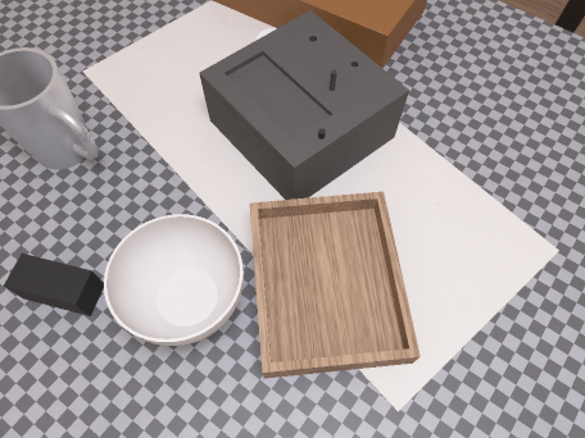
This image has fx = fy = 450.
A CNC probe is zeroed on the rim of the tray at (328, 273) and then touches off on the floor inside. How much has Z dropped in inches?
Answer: approx. 0.7 inches
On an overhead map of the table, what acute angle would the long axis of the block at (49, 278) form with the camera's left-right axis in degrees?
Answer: approx. 14°
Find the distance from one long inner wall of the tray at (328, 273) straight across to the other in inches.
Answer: approx. 4.3 inches
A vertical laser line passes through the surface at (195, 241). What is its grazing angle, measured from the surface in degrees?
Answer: approx. 29°
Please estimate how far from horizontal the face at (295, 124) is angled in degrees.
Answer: approx. 0°
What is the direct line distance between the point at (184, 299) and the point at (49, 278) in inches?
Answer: approx. 4.3 inches
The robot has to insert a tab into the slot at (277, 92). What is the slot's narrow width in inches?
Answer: approx. 1.8 inches
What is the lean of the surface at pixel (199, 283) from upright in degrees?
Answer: approx. 90°
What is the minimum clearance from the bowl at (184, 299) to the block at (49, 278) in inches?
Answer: approx. 1.0 inches
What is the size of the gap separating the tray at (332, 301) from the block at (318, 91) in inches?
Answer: approx. 0.2 inches
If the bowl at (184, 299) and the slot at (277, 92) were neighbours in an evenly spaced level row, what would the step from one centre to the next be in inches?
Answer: approx. 7.4 inches
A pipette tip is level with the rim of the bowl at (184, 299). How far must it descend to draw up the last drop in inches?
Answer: approx. 2.0 inches
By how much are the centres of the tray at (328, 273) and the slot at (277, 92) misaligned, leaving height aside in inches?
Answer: approx. 6.5 inches
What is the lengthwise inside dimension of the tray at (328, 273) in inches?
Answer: approx. 5.4 inches
